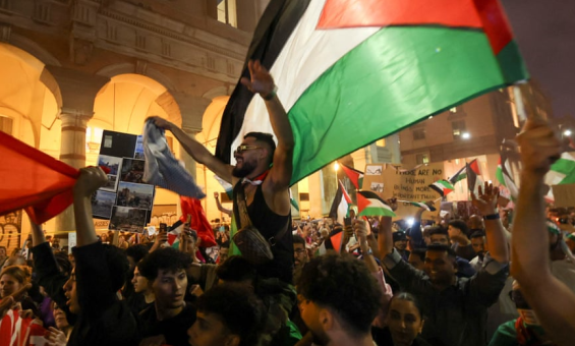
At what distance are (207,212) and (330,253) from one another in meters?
14.0

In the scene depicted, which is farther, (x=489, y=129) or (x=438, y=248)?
(x=489, y=129)

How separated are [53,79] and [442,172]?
9465mm

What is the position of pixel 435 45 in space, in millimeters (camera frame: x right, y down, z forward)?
(801, -703, 2283)

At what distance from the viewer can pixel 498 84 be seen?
76.3 inches

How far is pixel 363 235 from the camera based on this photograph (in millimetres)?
3463

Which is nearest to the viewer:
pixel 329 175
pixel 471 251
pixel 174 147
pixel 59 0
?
pixel 471 251

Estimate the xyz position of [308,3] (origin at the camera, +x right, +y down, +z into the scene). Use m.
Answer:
(0.17, -1.36, 3.23)

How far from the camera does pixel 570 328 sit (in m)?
1.41

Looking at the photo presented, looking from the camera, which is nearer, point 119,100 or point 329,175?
point 119,100

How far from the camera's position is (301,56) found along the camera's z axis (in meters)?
3.24

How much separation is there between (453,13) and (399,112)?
0.59 meters

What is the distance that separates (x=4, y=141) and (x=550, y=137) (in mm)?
2222

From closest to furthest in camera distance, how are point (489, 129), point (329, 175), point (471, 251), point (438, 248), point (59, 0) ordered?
point (438, 248) < point (471, 251) < point (59, 0) < point (329, 175) < point (489, 129)

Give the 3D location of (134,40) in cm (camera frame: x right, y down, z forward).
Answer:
(-457, -397, 1160)

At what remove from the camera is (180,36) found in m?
12.8

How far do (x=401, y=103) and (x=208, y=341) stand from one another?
1684 mm

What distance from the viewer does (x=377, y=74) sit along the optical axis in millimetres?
2633

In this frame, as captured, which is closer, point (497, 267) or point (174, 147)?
point (497, 267)

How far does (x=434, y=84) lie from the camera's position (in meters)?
2.30

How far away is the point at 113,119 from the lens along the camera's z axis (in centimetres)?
1497

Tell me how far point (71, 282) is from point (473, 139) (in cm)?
4981

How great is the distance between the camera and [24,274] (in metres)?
3.95
